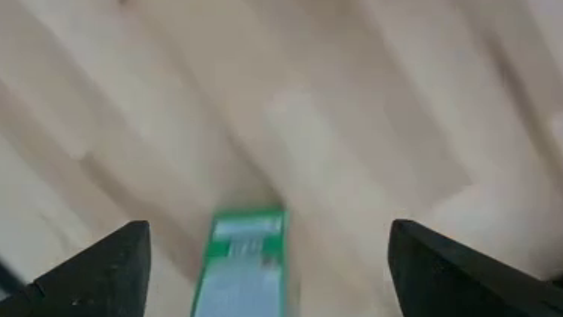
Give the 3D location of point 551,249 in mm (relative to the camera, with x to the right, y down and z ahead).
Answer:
(151, 52, 289)

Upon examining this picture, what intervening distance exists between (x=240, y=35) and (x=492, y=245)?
18.4cm

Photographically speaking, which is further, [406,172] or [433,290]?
[406,172]

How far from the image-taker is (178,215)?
0.965 feet

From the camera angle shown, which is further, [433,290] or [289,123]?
[289,123]

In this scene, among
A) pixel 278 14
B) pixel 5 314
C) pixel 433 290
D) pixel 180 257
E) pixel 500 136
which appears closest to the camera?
pixel 5 314

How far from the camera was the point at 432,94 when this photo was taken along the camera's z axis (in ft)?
0.835

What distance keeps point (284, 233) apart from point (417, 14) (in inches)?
5.01

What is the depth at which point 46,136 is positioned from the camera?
0.277 meters

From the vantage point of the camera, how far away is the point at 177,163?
0.917 feet

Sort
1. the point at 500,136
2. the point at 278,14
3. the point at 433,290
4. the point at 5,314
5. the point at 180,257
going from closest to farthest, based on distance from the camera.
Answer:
the point at 5,314 < the point at 433,290 < the point at 278,14 < the point at 500,136 < the point at 180,257

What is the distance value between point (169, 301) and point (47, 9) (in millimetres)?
196

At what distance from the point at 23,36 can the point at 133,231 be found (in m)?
0.208

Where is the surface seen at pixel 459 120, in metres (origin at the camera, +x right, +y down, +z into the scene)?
(0.090, -0.020, 0.260)

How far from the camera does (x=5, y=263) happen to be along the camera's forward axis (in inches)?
12.56

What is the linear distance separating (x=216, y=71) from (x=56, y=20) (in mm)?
89

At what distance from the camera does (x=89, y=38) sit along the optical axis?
9.89 inches

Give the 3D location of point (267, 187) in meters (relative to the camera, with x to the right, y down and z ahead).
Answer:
(-0.008, 0.017, 0.283)

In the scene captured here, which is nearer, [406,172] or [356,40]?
[356,40]

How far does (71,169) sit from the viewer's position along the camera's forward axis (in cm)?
28.5

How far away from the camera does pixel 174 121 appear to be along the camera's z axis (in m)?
0.269

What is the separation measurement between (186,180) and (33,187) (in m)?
0.099

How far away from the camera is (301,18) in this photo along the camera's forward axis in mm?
242
